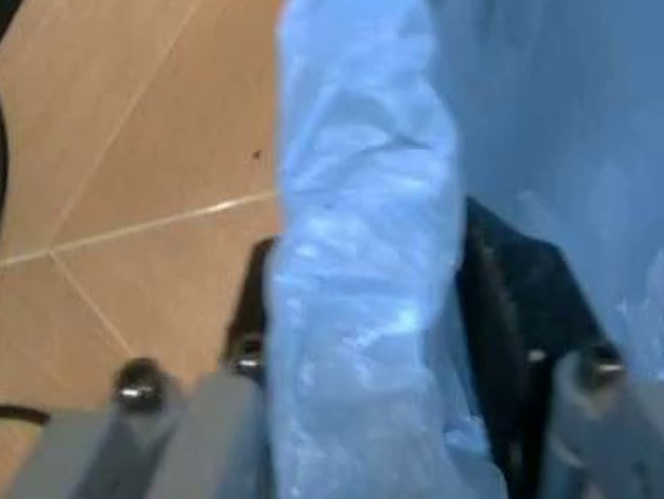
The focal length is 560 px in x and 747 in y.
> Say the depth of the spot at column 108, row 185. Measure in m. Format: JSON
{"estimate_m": 0.376}
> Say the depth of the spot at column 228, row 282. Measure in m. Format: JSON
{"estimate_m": 0.345}
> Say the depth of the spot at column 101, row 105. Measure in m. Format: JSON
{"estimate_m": 0.390}
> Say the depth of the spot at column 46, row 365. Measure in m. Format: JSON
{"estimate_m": 0.360}
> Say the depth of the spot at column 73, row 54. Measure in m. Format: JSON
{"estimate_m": 0.404}
